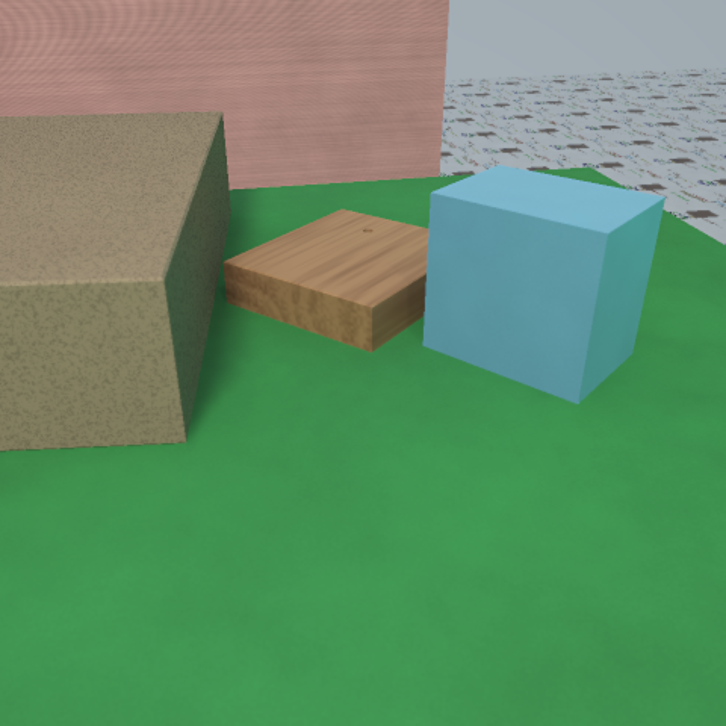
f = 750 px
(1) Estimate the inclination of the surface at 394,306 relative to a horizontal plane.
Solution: 90°
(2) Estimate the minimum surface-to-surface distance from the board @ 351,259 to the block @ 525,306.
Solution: 12 mm
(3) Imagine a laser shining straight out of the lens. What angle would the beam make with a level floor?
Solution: 30°
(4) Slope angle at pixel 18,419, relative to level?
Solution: 90°
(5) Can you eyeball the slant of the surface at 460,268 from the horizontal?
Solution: 90°
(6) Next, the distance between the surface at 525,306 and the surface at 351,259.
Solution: 85 mm
